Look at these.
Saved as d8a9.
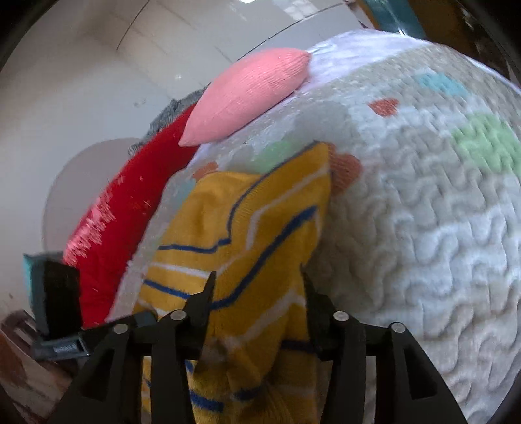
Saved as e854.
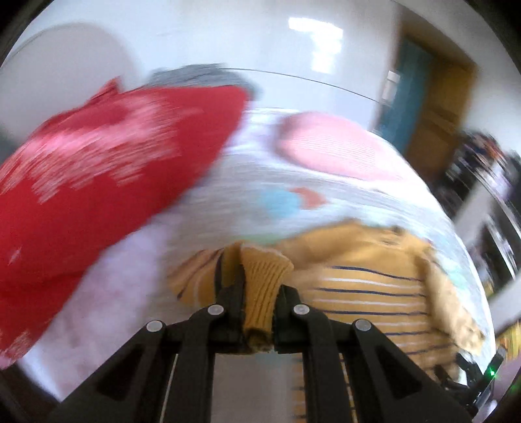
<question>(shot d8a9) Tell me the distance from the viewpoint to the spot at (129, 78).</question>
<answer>142.2 cm.</answer>
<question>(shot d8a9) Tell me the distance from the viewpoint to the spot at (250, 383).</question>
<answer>5.5 cm.</answer>
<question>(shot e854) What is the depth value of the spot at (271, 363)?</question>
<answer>20.9 cm.</answer>
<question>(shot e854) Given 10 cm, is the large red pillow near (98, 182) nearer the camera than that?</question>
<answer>No.</answer>
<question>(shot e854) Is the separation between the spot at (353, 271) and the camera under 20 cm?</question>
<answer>No.</answer>
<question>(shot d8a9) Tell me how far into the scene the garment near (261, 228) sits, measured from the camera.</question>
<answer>8.8 cm.</answer>
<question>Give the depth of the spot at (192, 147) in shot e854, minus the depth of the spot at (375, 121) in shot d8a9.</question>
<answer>20.3 cm.</answer>
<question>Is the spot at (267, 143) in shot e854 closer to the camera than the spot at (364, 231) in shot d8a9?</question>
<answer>No.</answer>
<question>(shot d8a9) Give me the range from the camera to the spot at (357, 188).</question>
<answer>13.9 cm.</answer>
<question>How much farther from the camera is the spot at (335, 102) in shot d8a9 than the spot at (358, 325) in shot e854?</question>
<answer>17.7 cm.</answer>
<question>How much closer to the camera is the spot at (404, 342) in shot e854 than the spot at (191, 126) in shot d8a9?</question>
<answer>25.0 cm.</answer>
